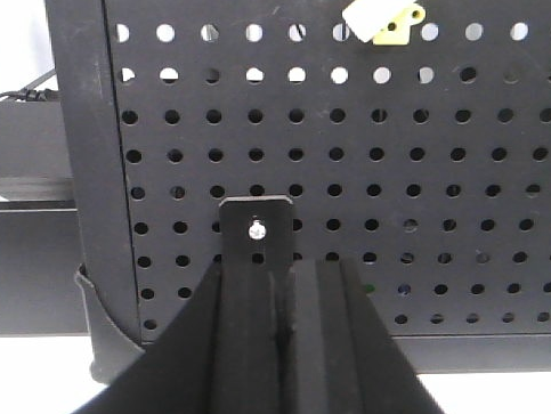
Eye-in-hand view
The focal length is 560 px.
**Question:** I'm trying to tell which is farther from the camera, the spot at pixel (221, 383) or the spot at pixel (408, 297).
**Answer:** the spot at pixel (408, 297)

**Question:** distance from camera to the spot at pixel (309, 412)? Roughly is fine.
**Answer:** about 0.07 metres

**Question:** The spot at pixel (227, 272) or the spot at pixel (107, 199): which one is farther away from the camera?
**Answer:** the spot at pixel (107, 199)

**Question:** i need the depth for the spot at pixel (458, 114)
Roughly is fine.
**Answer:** about 0.21 metres

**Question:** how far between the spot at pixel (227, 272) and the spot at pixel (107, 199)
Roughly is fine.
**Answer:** about 0.14 metres

